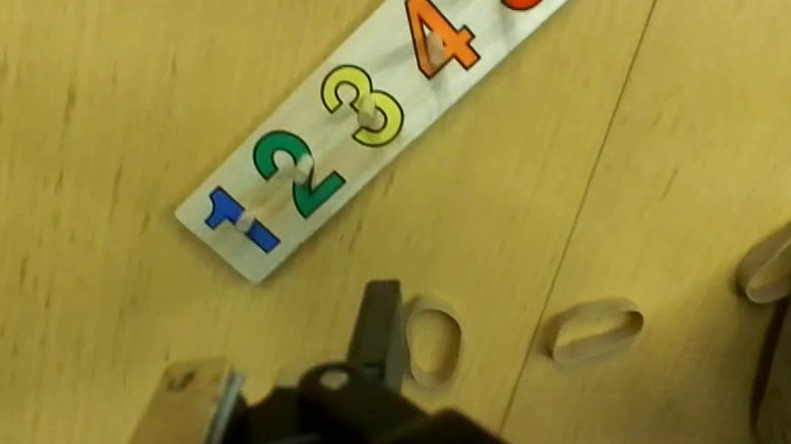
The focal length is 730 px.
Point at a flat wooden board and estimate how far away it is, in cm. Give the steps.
Pixel: (325, 119)
Edges: (339, 47), (423, 131)
Apparent size = √((423 - 339)² + (131 - 47)²) = 119 px
Real size ≈ 5.2 cm
Distance from the camera = focal length · real size / apparent size = 730 · 5.2 / 119 = 31.9 cm
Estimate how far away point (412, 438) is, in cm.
9.4
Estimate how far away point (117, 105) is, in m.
0.339
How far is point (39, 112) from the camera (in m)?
0.339
